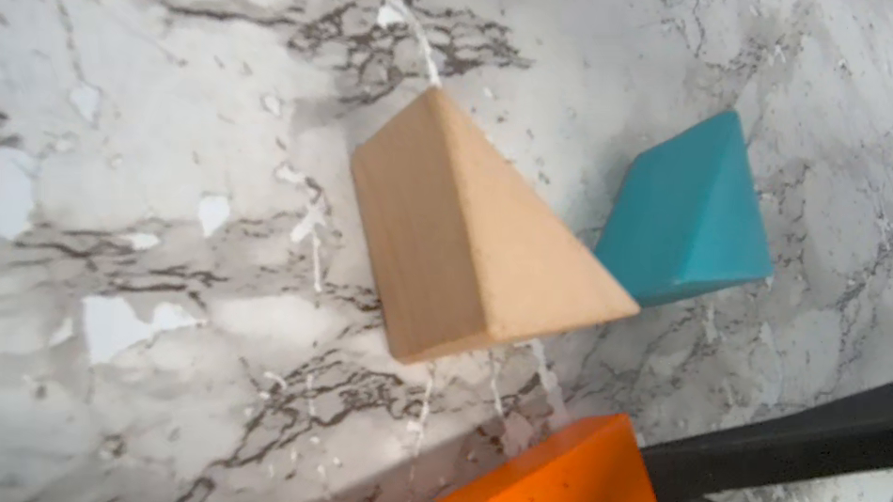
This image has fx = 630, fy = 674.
The estimated width of the tan triangle at (486, 274) is 1.9 inches.
